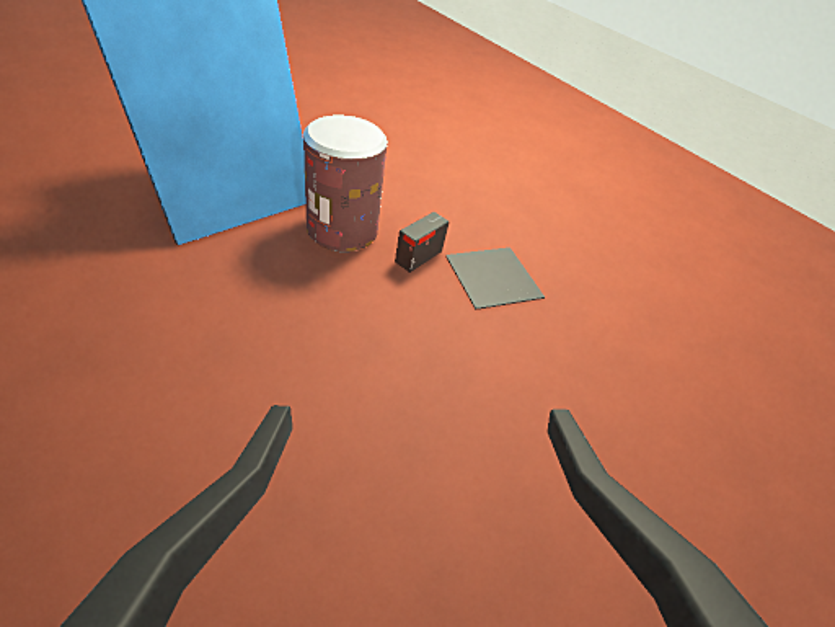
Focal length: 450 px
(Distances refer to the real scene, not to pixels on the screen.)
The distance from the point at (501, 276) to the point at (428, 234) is 9.1 cm.
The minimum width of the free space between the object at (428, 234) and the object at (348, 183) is 3.2 cm.
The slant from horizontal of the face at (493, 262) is 0°.
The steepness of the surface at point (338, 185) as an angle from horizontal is 90°.
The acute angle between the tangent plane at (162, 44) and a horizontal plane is 72°.
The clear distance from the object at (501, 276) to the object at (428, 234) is 0.7 cm.
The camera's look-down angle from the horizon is 47°.
